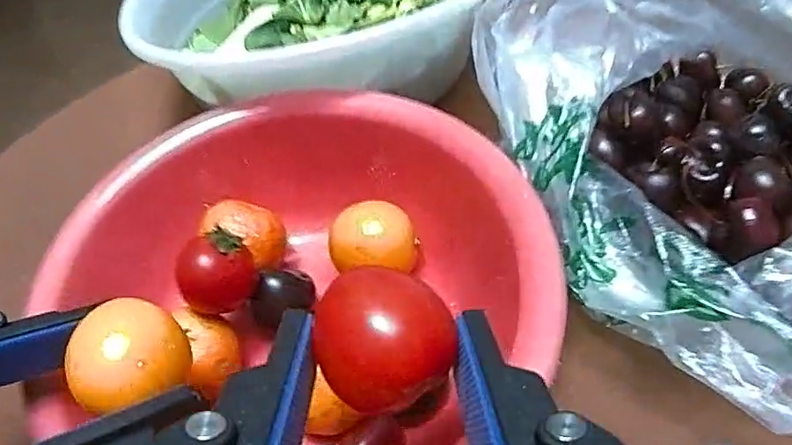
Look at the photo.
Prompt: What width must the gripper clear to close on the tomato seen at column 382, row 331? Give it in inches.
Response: 1.1 inches

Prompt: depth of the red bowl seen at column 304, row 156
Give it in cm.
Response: 24.4 centimeters

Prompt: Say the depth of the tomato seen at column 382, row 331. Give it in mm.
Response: 105 millimeters

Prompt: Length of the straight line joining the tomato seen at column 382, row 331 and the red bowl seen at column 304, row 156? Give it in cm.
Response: 15.0 centimeters

